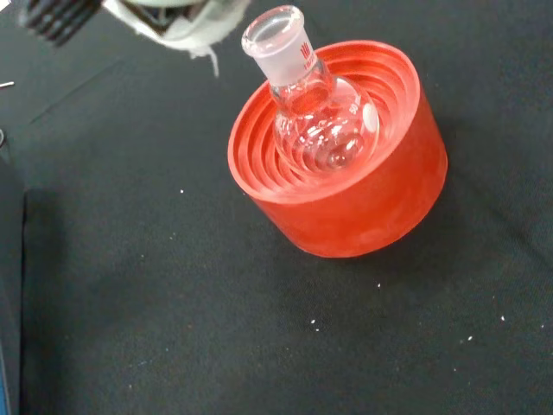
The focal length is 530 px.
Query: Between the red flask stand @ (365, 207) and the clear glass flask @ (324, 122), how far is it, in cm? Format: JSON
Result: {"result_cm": 4.2}
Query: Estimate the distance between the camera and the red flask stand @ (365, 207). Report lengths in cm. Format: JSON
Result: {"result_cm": 22.0}
